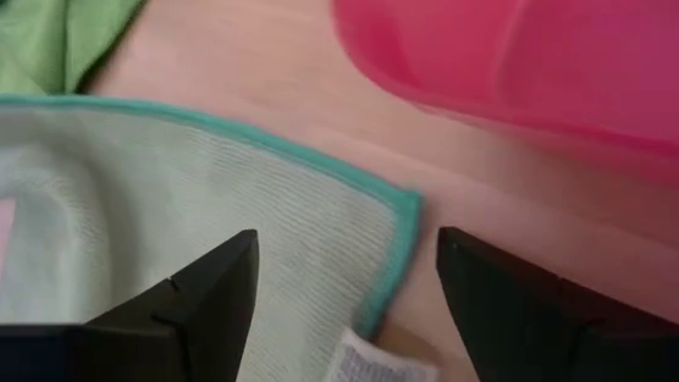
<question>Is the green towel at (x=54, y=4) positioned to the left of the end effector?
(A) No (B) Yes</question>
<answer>(B)</answer>
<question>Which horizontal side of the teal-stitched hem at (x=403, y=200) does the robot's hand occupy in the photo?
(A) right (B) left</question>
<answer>(B)</answer>
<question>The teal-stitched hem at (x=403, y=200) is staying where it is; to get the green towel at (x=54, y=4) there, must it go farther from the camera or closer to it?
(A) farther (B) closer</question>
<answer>(B)</answer>
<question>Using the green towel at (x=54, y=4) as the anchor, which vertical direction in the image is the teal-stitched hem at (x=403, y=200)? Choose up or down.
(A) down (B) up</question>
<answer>(A)</answer>
